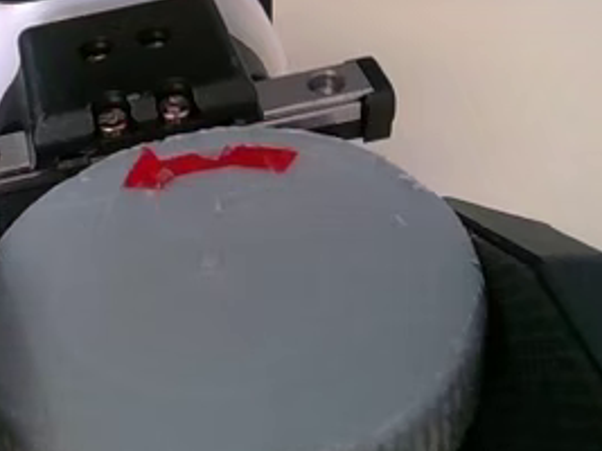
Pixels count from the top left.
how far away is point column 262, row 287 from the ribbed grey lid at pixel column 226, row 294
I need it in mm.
3 mm
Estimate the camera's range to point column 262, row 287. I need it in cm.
8.4 cm
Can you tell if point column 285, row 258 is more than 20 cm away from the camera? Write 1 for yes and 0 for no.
0
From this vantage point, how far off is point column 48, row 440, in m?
0.073 m
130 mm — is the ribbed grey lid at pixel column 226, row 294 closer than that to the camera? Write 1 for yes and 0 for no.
1
